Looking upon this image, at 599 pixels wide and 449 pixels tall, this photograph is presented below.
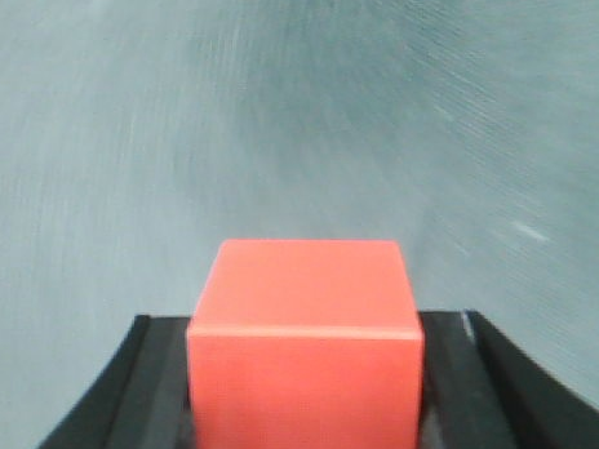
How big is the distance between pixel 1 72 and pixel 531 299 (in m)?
0.191

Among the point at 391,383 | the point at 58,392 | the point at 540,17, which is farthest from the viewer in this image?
the point at 58,392

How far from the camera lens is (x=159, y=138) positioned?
0.699 feet

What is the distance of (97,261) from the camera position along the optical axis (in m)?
0.225

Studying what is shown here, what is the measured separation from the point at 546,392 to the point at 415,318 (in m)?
0.021

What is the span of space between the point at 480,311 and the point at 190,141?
0.366 ft

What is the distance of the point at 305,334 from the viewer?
9.3 centimetres

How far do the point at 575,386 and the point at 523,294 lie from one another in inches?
1.37

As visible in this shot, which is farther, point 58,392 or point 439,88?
point 58,392

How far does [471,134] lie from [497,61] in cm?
2.4

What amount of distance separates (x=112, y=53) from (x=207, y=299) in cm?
13.5

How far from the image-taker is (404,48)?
19.8cm

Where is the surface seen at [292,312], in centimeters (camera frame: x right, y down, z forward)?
(-0.1, 1.3, 9.7)

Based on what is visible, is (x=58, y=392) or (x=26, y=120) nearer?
(x=26, y=120)

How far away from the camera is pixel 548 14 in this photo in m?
0.190

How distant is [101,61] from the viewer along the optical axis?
209 millimetres

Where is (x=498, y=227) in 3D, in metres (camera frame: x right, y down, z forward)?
(0.064, 0.001, 0.206)

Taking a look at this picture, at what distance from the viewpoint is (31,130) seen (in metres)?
0.217

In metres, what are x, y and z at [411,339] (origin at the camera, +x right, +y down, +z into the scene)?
(0.016, 0.016, 0.092)

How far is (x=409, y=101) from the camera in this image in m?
0.201

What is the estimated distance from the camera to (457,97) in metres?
0.199

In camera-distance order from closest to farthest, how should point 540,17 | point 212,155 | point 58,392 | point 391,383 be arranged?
point 391,383 < point 540,17 < point 212,155 < point 58,392

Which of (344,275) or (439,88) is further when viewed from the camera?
(439,88)
